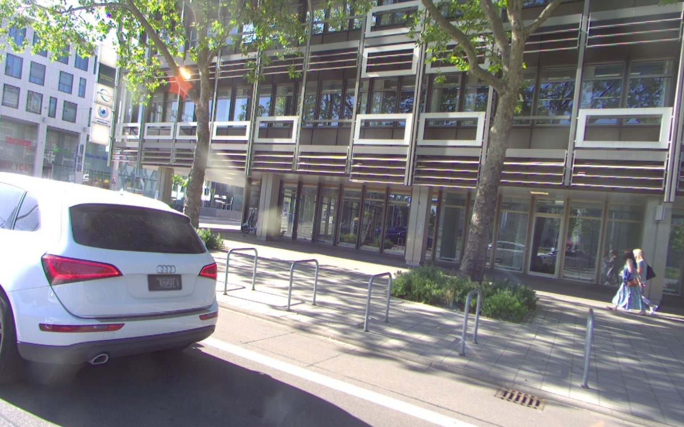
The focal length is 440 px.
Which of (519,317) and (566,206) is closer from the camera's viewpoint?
(519,317)

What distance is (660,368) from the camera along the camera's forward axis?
6.75 meters

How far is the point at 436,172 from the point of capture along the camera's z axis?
16.6 m

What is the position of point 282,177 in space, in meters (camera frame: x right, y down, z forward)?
(-2.95, -1.71, 21.61)

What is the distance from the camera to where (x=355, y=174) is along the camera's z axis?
17.0 metres

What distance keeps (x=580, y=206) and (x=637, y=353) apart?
11844 millimetres

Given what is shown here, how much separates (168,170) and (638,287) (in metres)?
21.9

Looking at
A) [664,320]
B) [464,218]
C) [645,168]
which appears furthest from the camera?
[464,218]

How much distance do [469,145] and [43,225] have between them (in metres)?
13.7

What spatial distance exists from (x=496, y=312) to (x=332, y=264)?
21.7ft

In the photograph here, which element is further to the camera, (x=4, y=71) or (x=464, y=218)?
(x=4, y=71)

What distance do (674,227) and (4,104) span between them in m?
64.2

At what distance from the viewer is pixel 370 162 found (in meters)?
17.9

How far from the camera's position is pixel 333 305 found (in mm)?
8588

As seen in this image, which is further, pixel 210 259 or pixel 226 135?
pixel 226 135

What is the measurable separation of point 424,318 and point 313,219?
56.8 ft

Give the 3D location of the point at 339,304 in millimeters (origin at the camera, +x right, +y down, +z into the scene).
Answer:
(-59, 1729, 8638)

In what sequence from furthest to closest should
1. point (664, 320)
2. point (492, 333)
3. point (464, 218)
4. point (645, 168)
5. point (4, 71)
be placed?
point (4, 71) → point (464, 218) → point (645, 168) → point (664, 320) → point (492, 333)

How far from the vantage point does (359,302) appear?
9111 millimetres

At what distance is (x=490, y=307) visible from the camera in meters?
9.32

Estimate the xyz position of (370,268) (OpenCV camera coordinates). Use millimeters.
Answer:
(982, 1833, 15312)

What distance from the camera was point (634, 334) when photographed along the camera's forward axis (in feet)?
30.3

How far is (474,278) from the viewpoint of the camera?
35.6 ft
